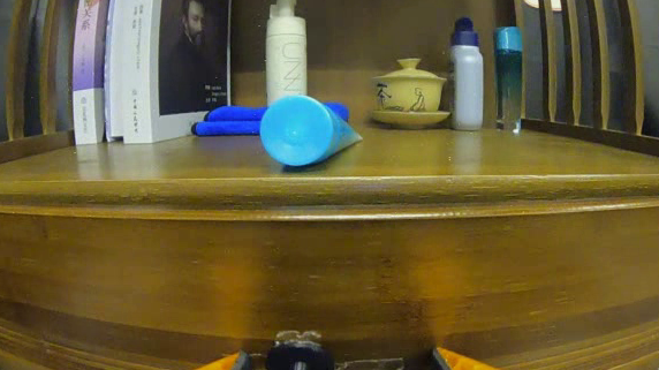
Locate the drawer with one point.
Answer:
(326, 287)

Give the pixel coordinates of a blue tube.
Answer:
(305, 129)

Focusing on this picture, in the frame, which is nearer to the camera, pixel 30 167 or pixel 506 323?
pixel 506 323

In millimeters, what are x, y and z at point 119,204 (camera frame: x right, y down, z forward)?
(-87, 9, 139)

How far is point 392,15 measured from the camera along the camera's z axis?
46.9 centimetres

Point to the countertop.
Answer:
(510, 172)

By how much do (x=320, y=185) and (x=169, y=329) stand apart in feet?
0.311

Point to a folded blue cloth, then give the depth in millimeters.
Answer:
(232, 115), 350 millimeters

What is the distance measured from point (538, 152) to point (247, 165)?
0.176 metres

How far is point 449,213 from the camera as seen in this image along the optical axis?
0.132 meters

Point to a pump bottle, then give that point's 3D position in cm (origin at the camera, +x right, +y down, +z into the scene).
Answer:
[286, 45], at (-4.6, -17.0, 37.5)

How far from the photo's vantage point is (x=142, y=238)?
0.133m

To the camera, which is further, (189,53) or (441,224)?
(189,53)

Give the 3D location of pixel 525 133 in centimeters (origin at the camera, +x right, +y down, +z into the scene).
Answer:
(21.6, -6.7, 37.4)

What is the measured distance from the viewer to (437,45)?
47.8cm

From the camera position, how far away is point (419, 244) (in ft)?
0.437

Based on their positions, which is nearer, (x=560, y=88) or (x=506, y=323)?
(x=506, y=323)

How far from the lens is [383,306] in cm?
13.7

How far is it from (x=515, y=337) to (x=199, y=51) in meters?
0.406

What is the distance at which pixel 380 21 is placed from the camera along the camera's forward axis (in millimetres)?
472

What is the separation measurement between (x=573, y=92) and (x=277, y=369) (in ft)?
1.305

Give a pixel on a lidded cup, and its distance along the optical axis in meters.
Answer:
[410, 91], 0.367 meters

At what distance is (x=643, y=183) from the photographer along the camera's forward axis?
0.453 ft
